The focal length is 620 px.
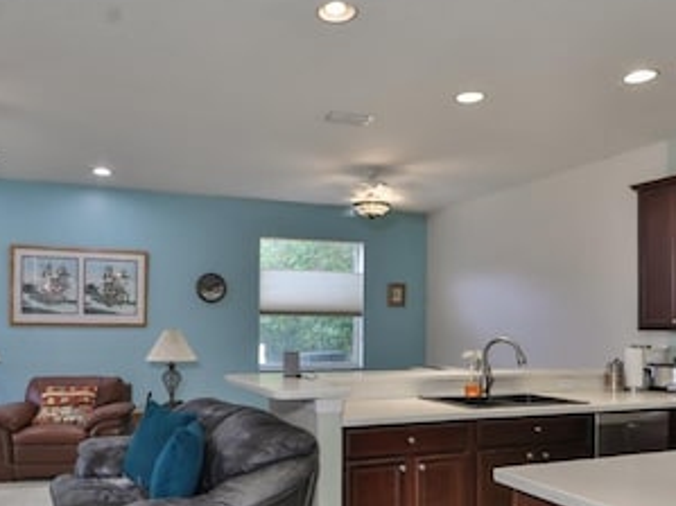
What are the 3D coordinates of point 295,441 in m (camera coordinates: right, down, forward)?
(-0.20, 0.88, 2.76)

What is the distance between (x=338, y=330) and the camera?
287 inches

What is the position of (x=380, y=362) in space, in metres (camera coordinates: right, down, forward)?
(0.51, 1.36, 7.38)

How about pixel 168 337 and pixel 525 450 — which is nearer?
pixel 525 450

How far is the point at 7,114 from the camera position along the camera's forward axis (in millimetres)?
4147

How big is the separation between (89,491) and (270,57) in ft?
8.12

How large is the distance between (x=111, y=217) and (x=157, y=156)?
146cm

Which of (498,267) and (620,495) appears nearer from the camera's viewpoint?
(620,495)

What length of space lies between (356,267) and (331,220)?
647 millimetres

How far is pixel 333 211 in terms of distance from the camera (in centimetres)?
734

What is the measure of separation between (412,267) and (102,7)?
5398 mm

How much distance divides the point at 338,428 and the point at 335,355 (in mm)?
4343

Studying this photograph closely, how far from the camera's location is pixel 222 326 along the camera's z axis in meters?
6.68

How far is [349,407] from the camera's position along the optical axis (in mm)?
3355

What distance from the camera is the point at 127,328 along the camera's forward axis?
20.7ft

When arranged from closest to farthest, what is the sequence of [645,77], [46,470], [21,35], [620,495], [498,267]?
[620,495] < [21,35] < [645,77] < [46,470] < [498,267]

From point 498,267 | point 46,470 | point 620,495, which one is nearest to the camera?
point 620,495

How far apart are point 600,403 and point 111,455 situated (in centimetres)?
299

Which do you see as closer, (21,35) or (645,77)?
(21,35)

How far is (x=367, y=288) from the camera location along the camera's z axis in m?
7.43

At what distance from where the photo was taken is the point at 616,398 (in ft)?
12.8

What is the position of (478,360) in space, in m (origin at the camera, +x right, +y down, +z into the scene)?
(0.87, 0.69, 3.82)

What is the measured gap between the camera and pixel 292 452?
2723 mm
